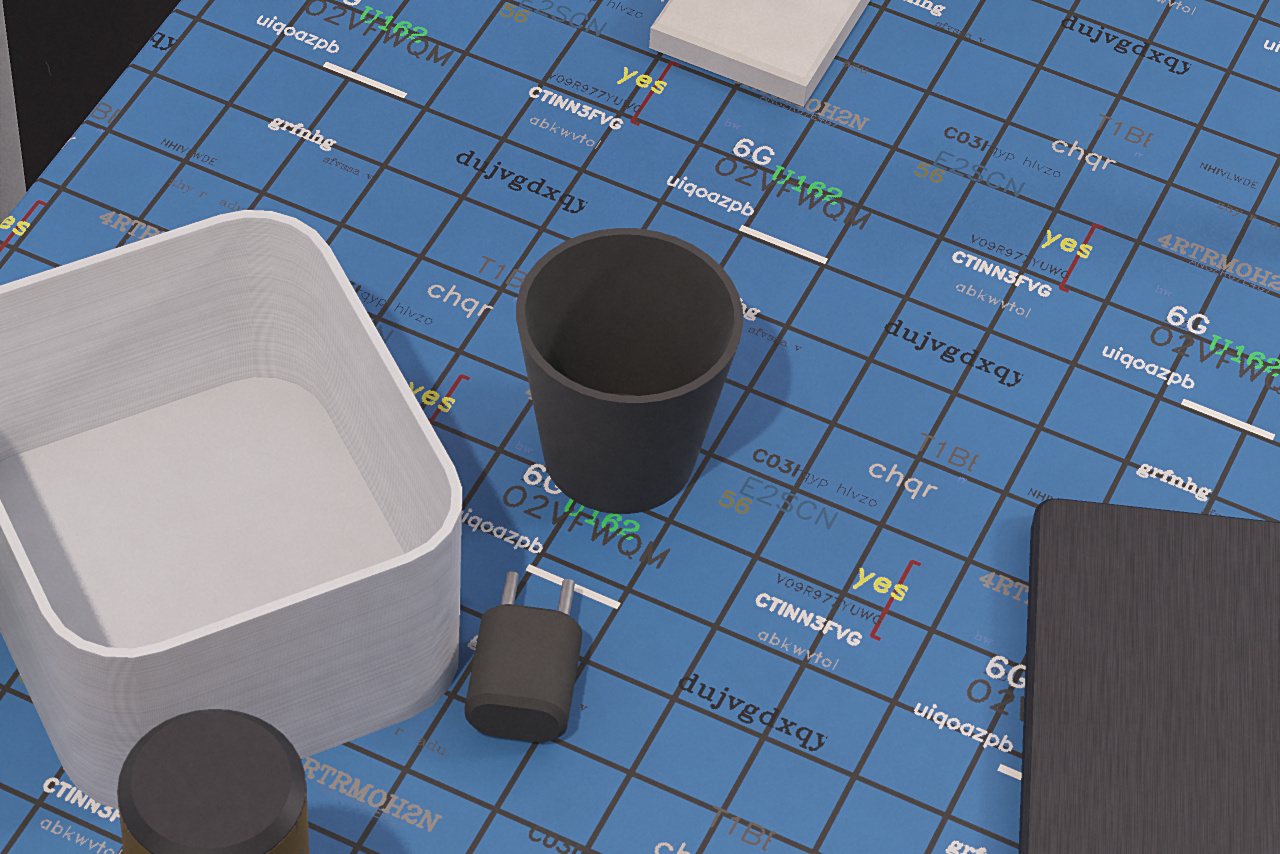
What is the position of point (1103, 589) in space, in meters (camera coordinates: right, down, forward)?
(0.157, 0.055, 1.222)

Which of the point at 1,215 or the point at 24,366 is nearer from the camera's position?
the point at 24,366

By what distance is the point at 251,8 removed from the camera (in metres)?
1.39

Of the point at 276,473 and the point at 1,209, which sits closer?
the point at 276,473

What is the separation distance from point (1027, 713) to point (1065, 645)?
30 millimetres

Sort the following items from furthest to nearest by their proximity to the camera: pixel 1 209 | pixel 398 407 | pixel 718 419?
1. pixel 1 209
2. pixel 718 419
3. pixel 398 407

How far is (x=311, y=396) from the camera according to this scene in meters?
1.27

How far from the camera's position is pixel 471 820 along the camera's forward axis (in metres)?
1.17

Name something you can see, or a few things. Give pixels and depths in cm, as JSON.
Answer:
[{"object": "bin", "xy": [217, 498], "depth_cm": 123.8}]

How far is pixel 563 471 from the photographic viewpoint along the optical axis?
123.6cm

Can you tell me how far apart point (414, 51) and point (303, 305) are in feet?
0.59

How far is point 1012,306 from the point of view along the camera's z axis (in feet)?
4.31

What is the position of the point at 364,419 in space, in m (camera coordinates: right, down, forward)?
(-0.093, -0.003, 1.218)

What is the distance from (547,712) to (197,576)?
0.444 ft

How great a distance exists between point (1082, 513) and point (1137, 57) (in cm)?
23.4

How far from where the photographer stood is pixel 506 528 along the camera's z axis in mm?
1240

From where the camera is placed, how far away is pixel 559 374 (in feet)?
3.89

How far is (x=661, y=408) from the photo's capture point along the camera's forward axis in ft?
3.89
